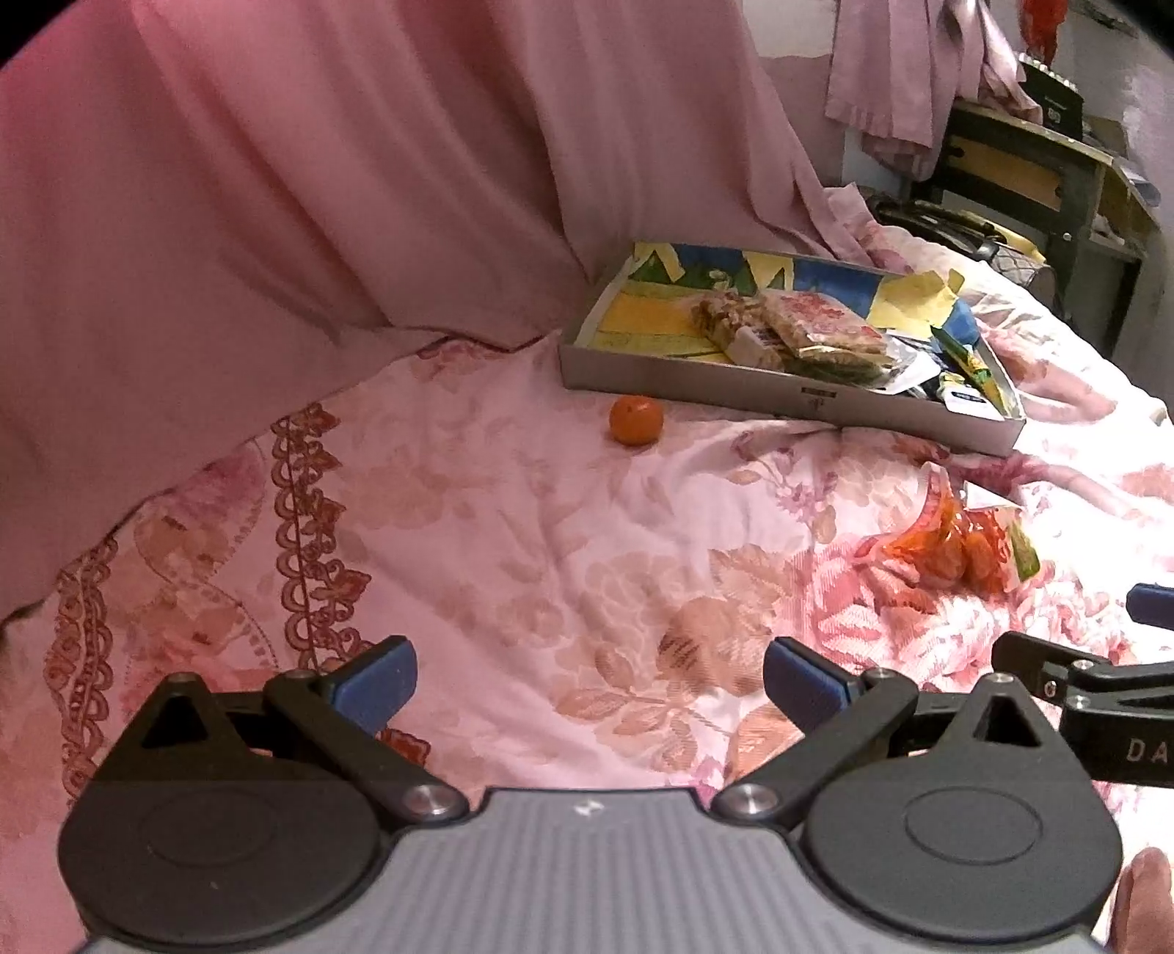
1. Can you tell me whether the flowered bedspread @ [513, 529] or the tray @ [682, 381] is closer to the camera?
The flowered bedspread.
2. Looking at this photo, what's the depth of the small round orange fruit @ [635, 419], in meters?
About 0.331 meters.
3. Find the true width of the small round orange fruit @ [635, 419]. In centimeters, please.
About 3.5 centimeters.
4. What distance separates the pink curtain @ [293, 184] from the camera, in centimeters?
About 31.7 centimeters.
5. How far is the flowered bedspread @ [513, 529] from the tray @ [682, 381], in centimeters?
About 16.1 centimeters.
